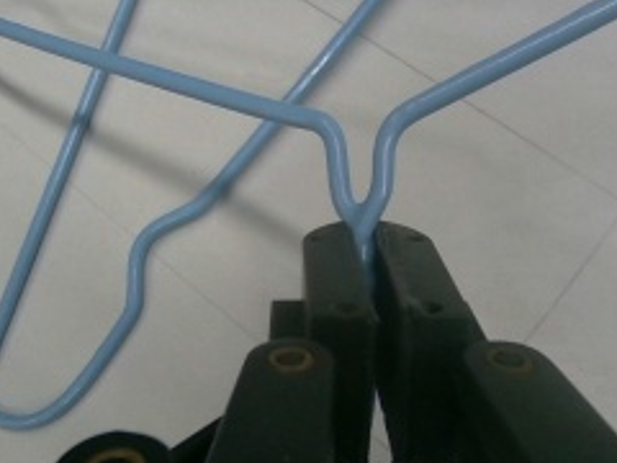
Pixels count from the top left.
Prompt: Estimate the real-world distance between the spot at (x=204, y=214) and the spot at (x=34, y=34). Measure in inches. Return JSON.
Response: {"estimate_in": 3}

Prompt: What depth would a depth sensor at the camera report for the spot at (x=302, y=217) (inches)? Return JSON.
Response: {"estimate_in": 6}

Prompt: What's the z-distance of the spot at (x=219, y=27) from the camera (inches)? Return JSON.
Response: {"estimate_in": 7}

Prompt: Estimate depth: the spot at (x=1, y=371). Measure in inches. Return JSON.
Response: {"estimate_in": 7}

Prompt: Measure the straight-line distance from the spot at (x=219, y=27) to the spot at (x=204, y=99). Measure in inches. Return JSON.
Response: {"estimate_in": 1}

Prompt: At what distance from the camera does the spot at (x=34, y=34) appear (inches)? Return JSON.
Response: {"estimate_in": 7}

